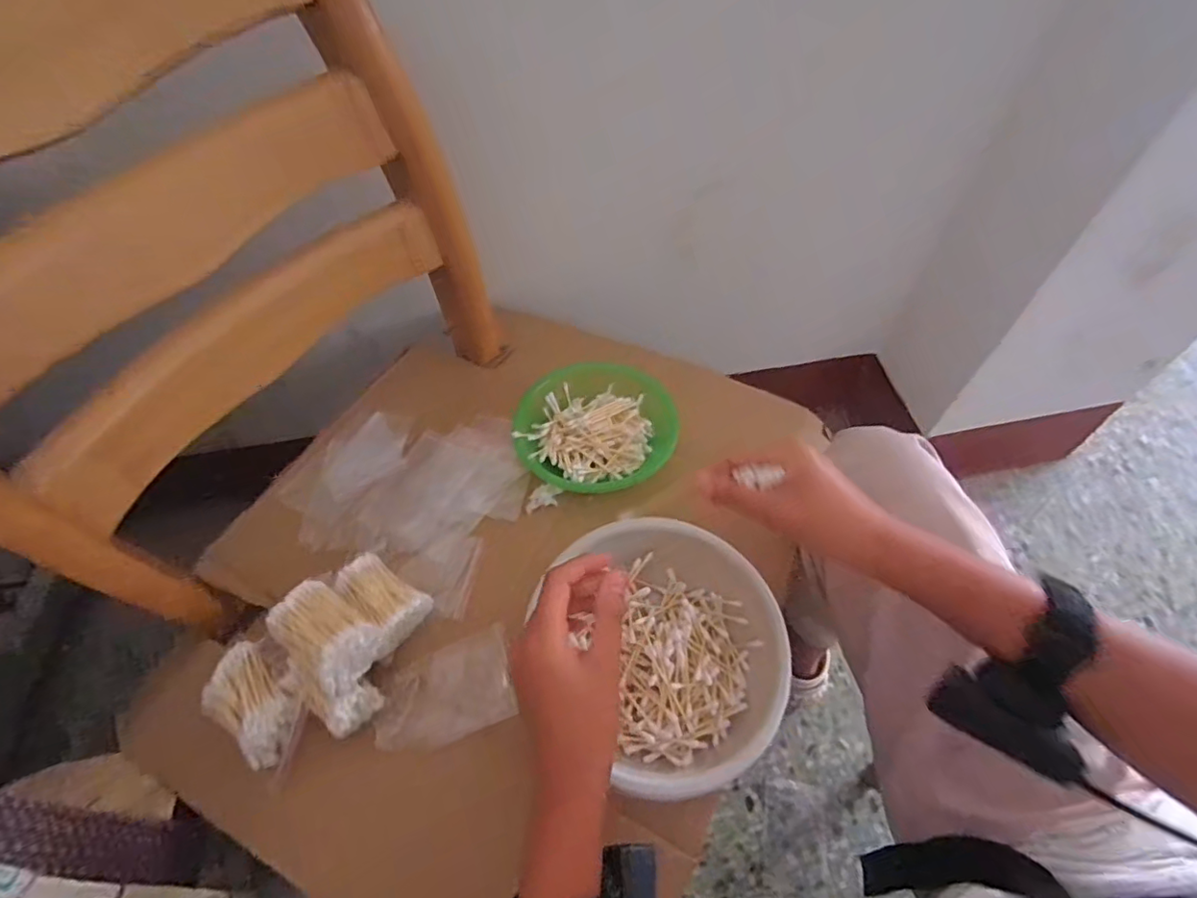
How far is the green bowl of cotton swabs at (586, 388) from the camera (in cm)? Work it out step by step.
Edge pixels: (511, 427), (680, 427)
Actual size ≈ 17.3 cm
Size in pixels = 680 - 511 = 169 px
Focal length ≈ 560 px
Distance = focal length · actual size / size in pixels = 560 · 17.3 / 169 = 57.3 cm
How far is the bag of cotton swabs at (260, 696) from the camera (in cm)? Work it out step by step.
Edge pixels: (220, 658), (293, 745)
Actual size ≈ 8.7 cm
Size in pixels = √((293 - 220)² + (745 - 658)²) = 114 px
Distance = focal length · actual size / size in pixels = 560 · 8.7 / 114 = 42.7 cm
